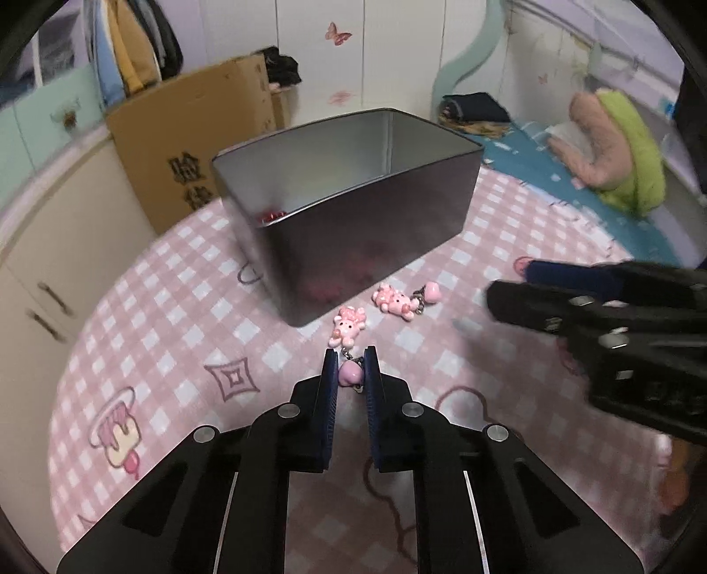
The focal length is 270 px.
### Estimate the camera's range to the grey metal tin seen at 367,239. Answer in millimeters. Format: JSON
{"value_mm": 126}

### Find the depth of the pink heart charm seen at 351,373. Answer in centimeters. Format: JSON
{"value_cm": 12.2}

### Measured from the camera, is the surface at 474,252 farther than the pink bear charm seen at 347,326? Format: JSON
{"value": true}

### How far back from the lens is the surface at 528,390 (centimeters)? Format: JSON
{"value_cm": 11.4}

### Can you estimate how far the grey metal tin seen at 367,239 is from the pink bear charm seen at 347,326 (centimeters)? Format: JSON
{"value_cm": 4.5}

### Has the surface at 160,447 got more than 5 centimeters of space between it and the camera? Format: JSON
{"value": true}

